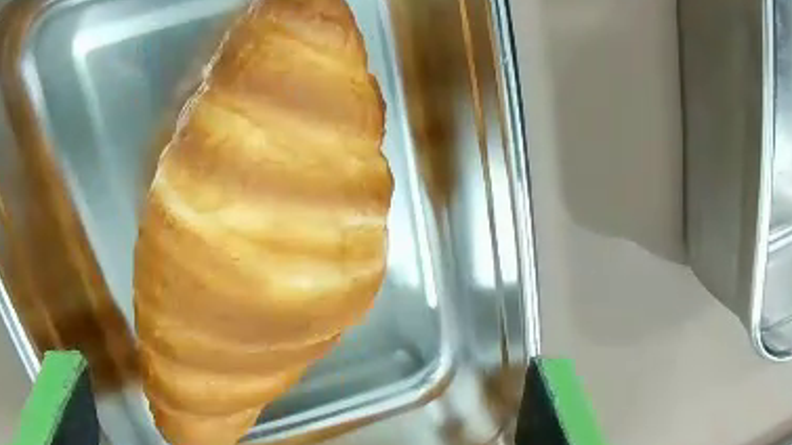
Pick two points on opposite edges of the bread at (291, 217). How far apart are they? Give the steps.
Actual span ≈ 6.1 cm
Opposite edges: (146, 203), (384, 226)
Span in pixels = √((384 - 146)² + (226 - 203)²) = 239 px
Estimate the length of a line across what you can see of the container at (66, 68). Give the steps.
Actual span ≈ 12.7 cm
Opposite edges: (0, 309), (525, 168)
Span in pixels = √((525 - 0)² + (309 - 168)²) = 544 px
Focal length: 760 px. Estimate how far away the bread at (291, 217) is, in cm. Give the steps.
Distance = focal length · actual span / span in pixels = 760 · 6.1 / 239 = 19.4 cm
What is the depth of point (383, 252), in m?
0.200
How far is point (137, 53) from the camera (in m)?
0.203
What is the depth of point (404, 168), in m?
0.228
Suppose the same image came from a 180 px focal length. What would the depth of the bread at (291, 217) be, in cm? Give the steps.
Distance = focal length · actual span / span in pixels = 180 · 6.1 / 239 = 4.6 cm
